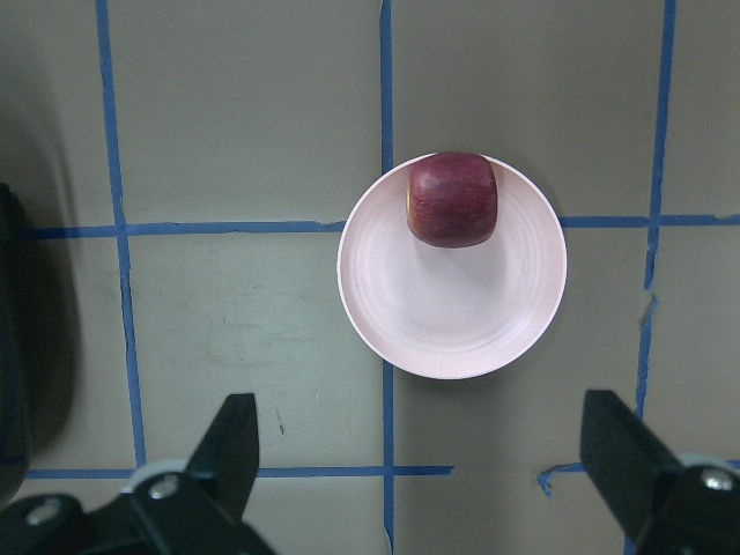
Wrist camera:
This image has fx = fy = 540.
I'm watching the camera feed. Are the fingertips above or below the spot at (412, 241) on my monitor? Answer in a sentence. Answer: The fingertips appear below the spot at (412, 241) in the picture.
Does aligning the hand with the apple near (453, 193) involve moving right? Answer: Yes
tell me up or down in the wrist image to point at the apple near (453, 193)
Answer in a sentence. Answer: Judging by the wrist camera, the tool tip reaches alignment with the apple near (453, 193) by moving up.
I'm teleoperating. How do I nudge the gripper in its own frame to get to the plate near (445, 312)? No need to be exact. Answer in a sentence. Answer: In the tool frame, the offset from the fingertips to the plate near (445, 312) is 0.04 m right, 0.06 m down and 0.33 m forward.
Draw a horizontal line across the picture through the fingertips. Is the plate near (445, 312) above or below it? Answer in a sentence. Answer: The plate near (445, 312) appears above the fingertips in the picture.
